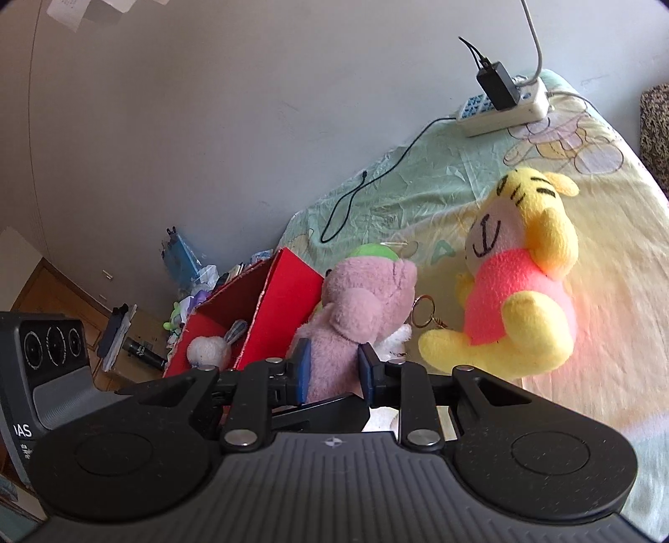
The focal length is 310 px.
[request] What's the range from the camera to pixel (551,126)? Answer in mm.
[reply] Roughly 316 millimetres.
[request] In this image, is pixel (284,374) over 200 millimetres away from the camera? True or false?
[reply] False.
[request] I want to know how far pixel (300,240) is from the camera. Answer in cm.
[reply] Roughly 71.4 centimetres.
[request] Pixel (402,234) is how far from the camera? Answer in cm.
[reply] Roughly 42.9 centimetres.
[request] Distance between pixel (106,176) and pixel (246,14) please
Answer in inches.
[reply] Roughly 32.8 inches.
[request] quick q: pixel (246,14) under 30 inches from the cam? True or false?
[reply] True.
